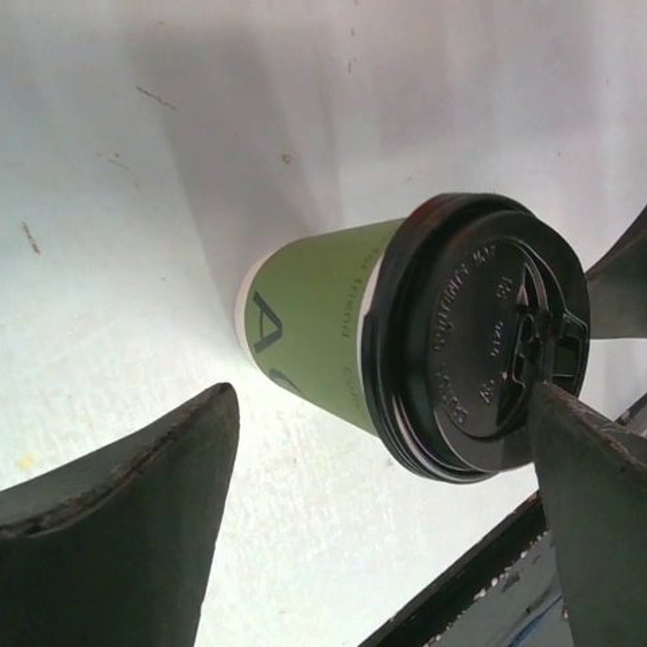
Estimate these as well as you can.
- In the left-right direction, how far is the black lid from the fingers? Use a full sentence.
- Laterally, the black lid lies away from the gripper tips by 2.6 centimetres right.
- how far do I still have to push forward to be even with the black lid
Use a full sentence.
- To be level with the black lid, the gripper must still advance 2.0 centimetres.
